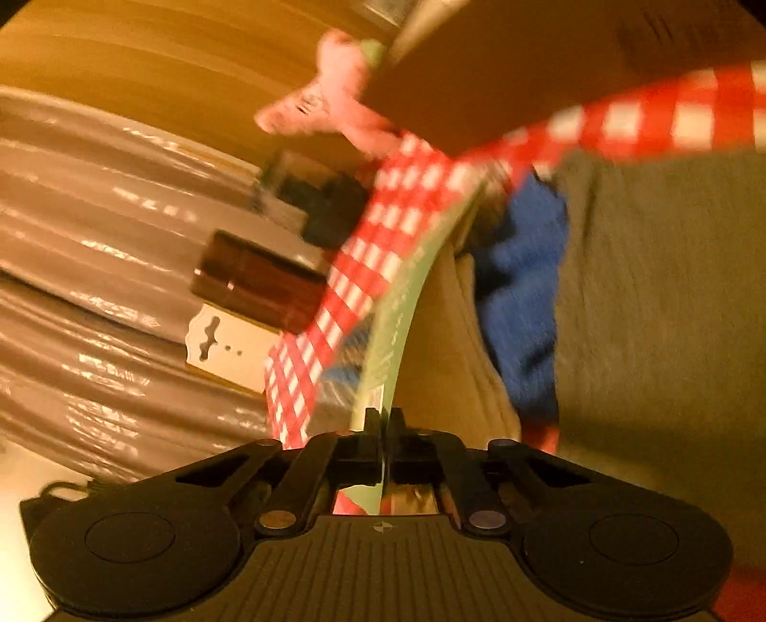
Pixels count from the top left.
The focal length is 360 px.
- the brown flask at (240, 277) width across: 0.104 m.
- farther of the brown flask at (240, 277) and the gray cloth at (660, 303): The brown flask.
